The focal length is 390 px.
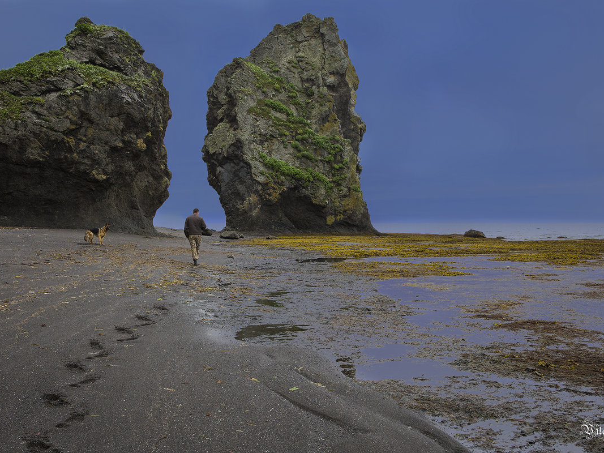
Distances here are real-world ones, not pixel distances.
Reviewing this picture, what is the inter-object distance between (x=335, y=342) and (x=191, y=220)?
11830mm

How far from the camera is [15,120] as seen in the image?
21.2 meters

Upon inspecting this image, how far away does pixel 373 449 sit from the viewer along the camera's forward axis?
3.13 metres

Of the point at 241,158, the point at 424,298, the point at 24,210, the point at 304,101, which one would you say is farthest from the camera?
the point at 304,101

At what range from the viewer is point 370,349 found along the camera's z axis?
5927mm

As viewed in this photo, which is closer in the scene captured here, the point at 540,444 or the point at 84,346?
the point at 540,444

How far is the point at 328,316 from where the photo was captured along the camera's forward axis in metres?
7.97

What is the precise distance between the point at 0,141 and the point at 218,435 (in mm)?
23931

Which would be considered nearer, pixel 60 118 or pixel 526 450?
pixel 526 450

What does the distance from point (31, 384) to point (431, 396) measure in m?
4.12

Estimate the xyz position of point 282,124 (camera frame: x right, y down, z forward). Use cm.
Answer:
(-275, -1464, 5580)

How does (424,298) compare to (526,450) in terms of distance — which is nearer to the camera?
(526,450)

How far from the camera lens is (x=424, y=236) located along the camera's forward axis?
185 feet

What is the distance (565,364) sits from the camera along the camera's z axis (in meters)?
5.13

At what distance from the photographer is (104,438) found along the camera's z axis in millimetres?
3128

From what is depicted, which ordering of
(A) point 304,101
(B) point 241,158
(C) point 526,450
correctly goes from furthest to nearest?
(A) point 304,101 → (B) point 241,158 → (C) point 526,450

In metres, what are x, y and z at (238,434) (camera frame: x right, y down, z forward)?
(-0.54, 1.75, 3.27)

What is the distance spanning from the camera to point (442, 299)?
10.1 m

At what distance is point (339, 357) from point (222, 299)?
4.61 meters

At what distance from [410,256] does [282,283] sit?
13049 mm

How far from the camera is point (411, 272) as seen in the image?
15.5 metres

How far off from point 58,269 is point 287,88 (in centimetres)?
5505

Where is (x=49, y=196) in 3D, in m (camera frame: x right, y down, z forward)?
(-14.99, -1.80, 23.22)
